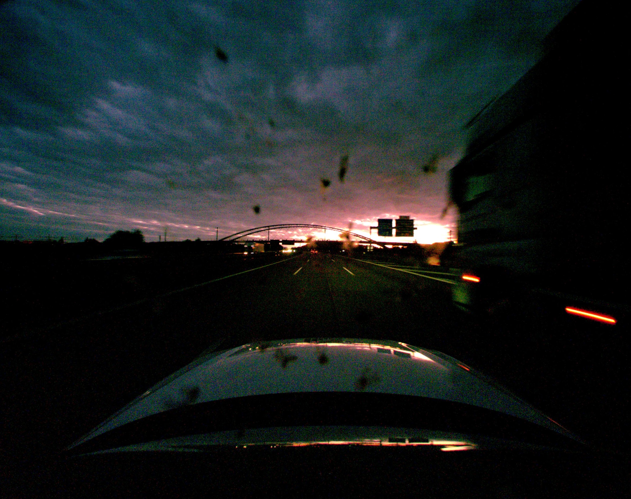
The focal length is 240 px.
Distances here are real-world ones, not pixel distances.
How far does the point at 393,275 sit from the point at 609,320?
462 inches

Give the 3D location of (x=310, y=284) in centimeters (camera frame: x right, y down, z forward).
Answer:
(-41, 161, 1064)

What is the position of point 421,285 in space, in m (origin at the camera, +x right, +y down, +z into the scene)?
(4.20, 1.51, 9.80)

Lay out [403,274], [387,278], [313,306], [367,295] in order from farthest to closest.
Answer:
[403,274], [387,278], [367,295], [313,306]

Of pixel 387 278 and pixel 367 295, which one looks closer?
pixel 367 295

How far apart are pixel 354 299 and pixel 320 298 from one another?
1.05 metres

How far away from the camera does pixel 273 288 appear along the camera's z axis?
967 centimetres

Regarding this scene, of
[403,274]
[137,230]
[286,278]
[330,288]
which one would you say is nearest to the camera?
[330,288]

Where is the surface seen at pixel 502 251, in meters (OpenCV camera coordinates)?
(2.74, 0.04, 3.54)

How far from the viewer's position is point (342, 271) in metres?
16.7

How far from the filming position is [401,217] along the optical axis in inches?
2497

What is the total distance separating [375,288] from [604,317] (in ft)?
23.4

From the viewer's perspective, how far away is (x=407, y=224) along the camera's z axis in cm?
6316

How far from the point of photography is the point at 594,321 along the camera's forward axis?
2.33 meters

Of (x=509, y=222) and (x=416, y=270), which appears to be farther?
(x=416, y=270)

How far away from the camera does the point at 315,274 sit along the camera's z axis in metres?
14.7

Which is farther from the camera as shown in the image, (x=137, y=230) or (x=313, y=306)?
(x=137, y=230)

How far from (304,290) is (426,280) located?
6267mm

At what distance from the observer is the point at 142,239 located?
61106mm

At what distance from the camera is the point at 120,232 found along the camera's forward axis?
5728 cm

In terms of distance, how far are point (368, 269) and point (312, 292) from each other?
10406mm

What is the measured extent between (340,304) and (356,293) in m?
1.67

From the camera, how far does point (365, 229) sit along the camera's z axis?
6378cm
